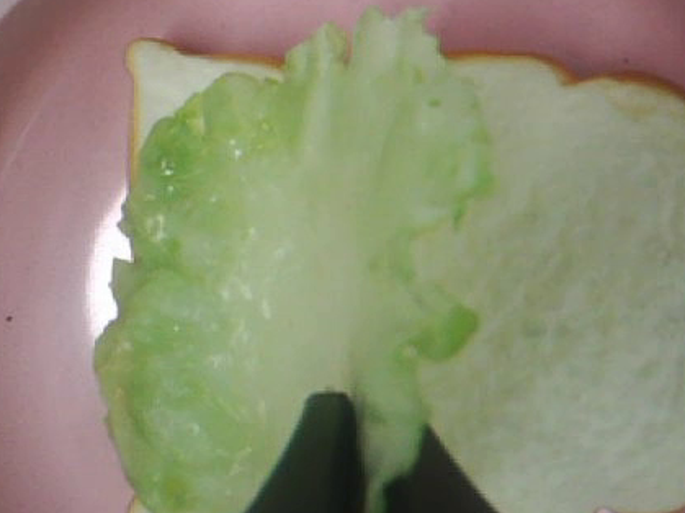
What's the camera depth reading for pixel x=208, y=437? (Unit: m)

0.14

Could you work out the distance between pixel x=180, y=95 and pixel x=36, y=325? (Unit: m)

0.06

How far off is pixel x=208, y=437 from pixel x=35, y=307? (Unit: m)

0.07

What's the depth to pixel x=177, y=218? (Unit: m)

0.15

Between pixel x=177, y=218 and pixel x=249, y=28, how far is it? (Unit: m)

0.06

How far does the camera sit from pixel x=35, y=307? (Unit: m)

0.19

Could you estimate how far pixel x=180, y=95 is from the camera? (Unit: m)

0.17

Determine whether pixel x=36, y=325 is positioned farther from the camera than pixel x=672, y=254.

Yes.

